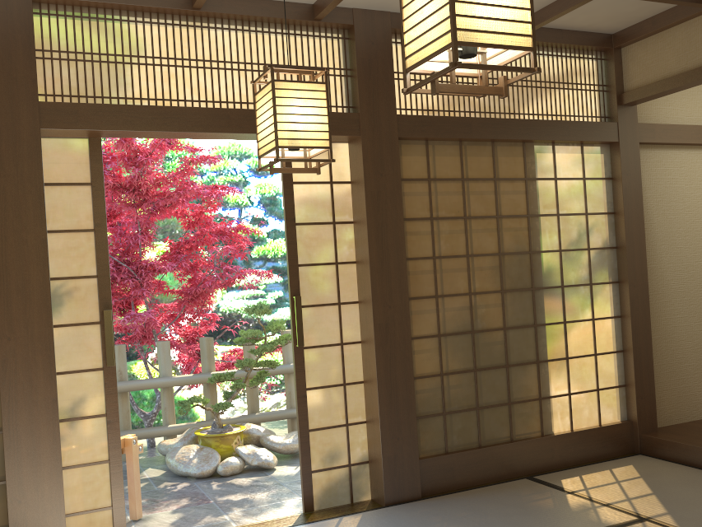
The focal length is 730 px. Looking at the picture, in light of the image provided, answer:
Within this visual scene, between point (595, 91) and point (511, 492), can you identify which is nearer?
point (511, 492)

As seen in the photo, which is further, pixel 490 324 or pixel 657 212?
pixel 657 212

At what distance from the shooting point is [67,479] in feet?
12.5

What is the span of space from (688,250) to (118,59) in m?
4.28

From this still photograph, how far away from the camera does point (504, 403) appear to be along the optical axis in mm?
4850

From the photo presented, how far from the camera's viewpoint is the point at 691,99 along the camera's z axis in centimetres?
569

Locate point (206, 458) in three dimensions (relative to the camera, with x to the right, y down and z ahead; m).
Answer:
(-1.14, 1.54, 5.74)

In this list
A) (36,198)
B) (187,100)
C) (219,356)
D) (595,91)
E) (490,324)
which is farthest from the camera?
(219,356)

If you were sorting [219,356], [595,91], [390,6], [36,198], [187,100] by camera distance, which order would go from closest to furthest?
[36,198]
[187,100]
[390,6]
[595,91]
[219,356]

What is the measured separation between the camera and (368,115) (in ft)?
14.5

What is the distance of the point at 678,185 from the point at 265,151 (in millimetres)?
3988

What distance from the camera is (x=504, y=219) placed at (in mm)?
4921

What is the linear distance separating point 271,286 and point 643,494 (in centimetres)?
712

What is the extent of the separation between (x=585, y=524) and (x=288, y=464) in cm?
274

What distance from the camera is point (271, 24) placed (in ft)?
14.1

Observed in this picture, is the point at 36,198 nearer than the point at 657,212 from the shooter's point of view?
Yes

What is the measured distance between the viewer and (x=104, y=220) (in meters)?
3.94

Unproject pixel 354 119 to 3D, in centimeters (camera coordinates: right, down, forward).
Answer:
(2, -86, 439)

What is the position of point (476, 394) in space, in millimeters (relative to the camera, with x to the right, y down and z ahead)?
(816, 858, 4765)

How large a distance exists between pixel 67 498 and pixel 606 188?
407 centimetres

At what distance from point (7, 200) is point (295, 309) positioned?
1664mm

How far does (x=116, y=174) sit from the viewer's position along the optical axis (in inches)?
246

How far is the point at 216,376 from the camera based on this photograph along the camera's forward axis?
617cm
